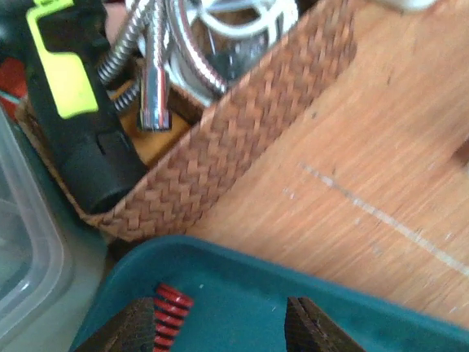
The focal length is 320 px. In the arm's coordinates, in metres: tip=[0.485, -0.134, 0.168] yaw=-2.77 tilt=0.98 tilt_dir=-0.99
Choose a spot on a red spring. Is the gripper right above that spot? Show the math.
Red spring: at (168, 319)
Spot straight below the gripper: (283, 346)
Offset right in the picture ≈ -0.075 m
Offset up in the picture ≈ 0.016 m
Picture right, in the arm's axes = (cos(yaw), sin(yaw)) = (cos(-2.77), sin(-2.77)) = (-0.932, -0.363)
Picture up, in the arm's axes = (-sin(yaw), cos(yaw)) = (0.363, -0.932)
Move = offset right × picture right + offset up × picture up = -0.075 × (-0.932, -0.363) + 0.016 × (0.363, -0.932) = (0.076, 0.012) m
Target = tip + move = (0.485, -0.134) + (0.076, 0.012) = (0.561, -0.122) m
Distance to move = √(0.076² + 0.012²) = 0.077 m
Lined up (within 0.02 m)? 0.077 ≥ 0.02, so no
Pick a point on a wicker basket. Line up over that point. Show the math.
Wicker basket: at (226, 138)
Spot straight below the gripper: (283, 346)
Offset right in the picture ≈ -0.018 m
Offset up in the picture ≈ 0.132 m
Picture right, in the arm's axes = (cos(yaw), sin(yaw)) = (cos(-2.77), sin(-2.77)) = (-0.932, -0.363)
Picture up, in the arm's axes = (-sin(yaw), cos(yaw)) = (0.363, -0.932)
Move = offset right × picture right + offset up × picture up = -0.018 × (-0.932, -0.363) + 0.132 × (0.363, -0.932) = (0.065, -0.116) m
Target = tip + move = (0.485, -0.134) + (0.065, -0.116) = (0.550, -0.250) m
Distance to move = √(0.065² + (-0.116)²) = 0.133 m
Lined up before the move (within 0.02 m)? 0.133 ≥ 0.02, so no
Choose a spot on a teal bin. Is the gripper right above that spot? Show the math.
Teal bin: at (275, 285)
Spot straight below the gripper: (283, 346)
Offset right in the picture ≈ 0.003 m
Offset up in the picture ≈ 0.032 m
Picture right, in the arm's axes = (cos(yaw), sin(yaw)) = (cos(-2.77), sin(-2.77)) = (-0.932, -0.363)
Picture up, in the arm's axes = (-sin(yaw), cos(yaw)) = (0.363, -0.932)
Move = offset right × picture right + offset up × picture up = 0.003 × (-0.932, -0.363) + 0.032 × (0.363, -0.932) = (0.009, -0.031) m
Target = tip + move = (0.485, -0.134) + (0.009, -0.031) = (0.494, -0.165) m
Distance to move = √(0.009² + (-0.031)²) = 0.032 m
Lined up (within 0.02 m)? 0.032 ≥ 0.02, so no
